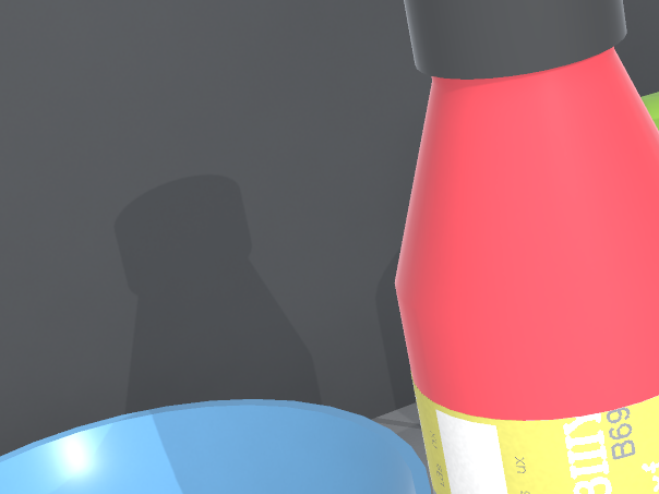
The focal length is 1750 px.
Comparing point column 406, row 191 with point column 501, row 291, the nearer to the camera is point column 501, row 291.
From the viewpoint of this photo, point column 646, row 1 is 0.458 metres away.
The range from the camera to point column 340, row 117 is 0.430 metres.
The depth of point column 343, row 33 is 0.425 metres.
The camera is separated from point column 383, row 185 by 0.440 metres.
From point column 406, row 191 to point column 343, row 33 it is 0.045 metres.
